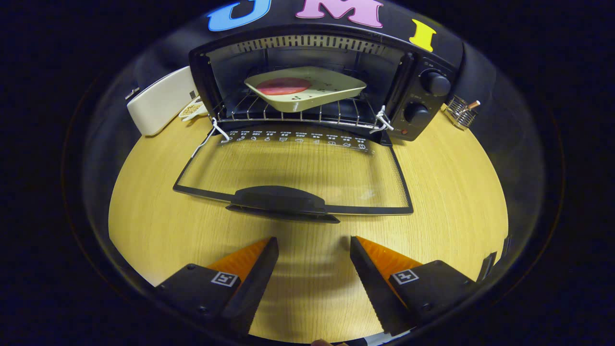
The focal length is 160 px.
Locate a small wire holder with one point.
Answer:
(460, 111)

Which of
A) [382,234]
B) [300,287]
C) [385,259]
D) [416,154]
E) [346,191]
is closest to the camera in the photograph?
[385,259]

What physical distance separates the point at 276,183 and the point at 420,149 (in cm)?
26.5

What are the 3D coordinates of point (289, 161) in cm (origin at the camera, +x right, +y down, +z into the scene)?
(-3.2, -2.9, 21.8)

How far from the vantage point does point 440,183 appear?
0.666ft

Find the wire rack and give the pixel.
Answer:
(288,113)

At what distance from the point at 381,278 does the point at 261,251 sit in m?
0.10

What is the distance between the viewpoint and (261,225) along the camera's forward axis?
0.17 m

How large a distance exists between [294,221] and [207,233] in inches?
4.70

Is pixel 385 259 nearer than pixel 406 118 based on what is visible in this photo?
Yes

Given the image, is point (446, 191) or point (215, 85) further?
point (446, 191)

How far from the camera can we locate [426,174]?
0.21 m

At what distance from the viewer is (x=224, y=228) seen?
0.17 metres

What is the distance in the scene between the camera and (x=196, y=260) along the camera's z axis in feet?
0.45

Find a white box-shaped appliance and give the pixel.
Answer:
[161,101]

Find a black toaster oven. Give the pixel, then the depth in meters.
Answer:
(423,96), 0.134 meters

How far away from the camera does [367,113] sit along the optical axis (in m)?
0.20

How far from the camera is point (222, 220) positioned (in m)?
0.17

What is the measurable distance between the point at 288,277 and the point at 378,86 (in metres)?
0.30

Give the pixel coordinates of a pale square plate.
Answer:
[331,89]

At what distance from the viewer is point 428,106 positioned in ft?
0.48

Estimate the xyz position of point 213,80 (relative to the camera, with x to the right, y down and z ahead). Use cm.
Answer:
(-13.1, -15.0, 13.6)
